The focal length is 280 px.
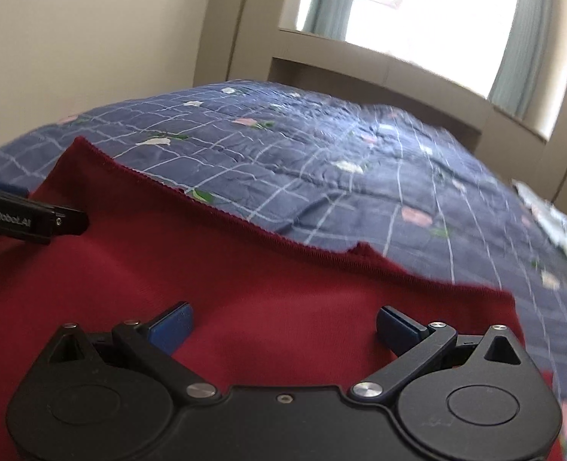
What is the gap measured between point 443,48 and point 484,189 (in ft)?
5.701

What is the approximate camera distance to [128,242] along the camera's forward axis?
17.6 cm

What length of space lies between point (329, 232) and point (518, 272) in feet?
0.860

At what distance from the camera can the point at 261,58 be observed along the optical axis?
4.996 ft

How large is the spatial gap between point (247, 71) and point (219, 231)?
173.0 cm

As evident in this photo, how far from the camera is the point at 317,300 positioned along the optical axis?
6.09 inches

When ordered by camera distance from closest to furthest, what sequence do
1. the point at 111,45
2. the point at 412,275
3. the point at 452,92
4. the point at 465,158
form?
the point at 412,275 → the point at 465,158 → the point at 111,45 → the point at 452,92

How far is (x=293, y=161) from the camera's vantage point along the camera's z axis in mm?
391

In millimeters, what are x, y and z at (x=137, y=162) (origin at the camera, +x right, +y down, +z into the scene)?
(-170, -80, 295)

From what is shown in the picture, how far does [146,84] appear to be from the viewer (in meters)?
1.330

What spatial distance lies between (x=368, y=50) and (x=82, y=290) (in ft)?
5.616

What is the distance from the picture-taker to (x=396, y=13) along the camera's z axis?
1526 millimetres

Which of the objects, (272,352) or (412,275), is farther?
(412,275)

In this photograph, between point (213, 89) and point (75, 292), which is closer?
point (75, 292)

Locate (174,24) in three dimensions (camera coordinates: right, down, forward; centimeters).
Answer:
(-64.2, -122.4, 127.3)

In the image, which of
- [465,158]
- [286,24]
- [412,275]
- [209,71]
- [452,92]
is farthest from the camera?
[209,71]

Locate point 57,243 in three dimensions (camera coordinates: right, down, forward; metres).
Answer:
(-0.160, 0.008, 0.154)

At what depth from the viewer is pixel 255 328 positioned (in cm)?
12.9

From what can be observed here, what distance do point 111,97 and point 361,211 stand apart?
1.433 m

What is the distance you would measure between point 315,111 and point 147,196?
67.3 centimetres

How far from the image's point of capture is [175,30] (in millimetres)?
1301

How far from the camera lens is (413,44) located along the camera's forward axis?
1583 mm
